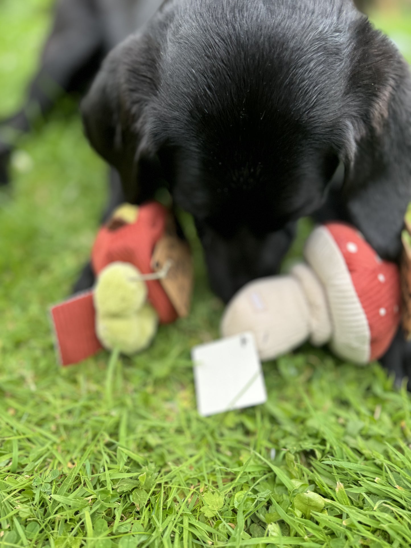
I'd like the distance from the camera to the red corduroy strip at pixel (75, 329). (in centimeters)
Around 52.0 centimeters.

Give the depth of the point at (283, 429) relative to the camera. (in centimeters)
Around 48.2 centimeters.

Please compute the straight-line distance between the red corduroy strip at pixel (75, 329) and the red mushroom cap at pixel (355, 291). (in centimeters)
Around 23.7 centimeters.

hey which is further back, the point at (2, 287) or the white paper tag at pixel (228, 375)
The point at (2, 287).

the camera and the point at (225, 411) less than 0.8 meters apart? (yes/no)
Yes.

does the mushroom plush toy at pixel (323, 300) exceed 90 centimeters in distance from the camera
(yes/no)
No.

